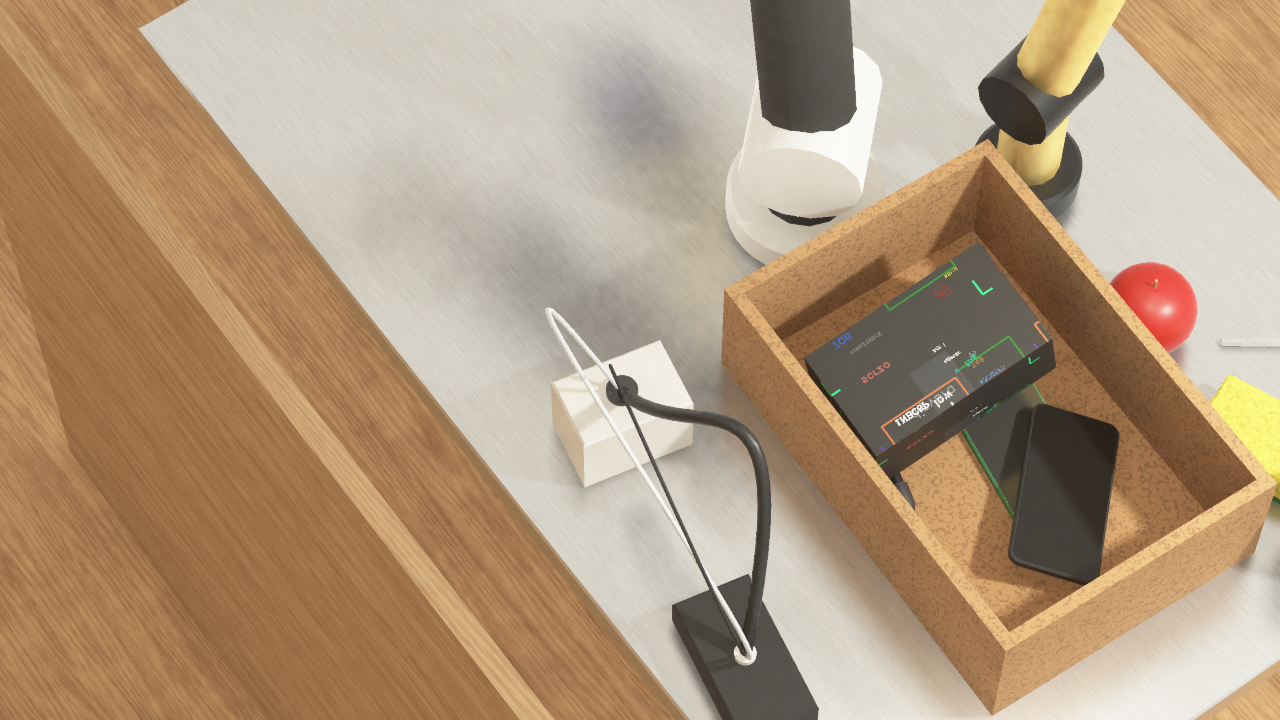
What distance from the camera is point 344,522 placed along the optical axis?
8.853 feet

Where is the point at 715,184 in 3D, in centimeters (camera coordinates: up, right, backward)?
(14.9, 6.4, -306.1)

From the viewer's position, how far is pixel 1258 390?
2.923m

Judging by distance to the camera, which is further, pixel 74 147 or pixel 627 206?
pixel 627 206

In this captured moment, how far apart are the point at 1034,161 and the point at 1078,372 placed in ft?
0.588

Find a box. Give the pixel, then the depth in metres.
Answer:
(933, 360), 2.854 metres

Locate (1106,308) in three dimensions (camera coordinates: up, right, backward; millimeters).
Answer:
(41, 372, -2874)

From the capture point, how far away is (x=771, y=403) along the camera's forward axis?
2.911 m

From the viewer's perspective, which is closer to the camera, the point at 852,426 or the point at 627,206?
the point at 852,426

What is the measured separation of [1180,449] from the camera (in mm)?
2885

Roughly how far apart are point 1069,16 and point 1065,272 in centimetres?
23.3

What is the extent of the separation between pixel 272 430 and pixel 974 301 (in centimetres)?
56.9

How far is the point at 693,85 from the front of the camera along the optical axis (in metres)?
3.111

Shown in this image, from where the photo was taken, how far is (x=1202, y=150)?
10.100 ft

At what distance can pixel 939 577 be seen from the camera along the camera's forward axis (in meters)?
2.763

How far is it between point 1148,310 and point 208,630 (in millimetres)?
1059

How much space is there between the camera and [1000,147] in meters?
3.004
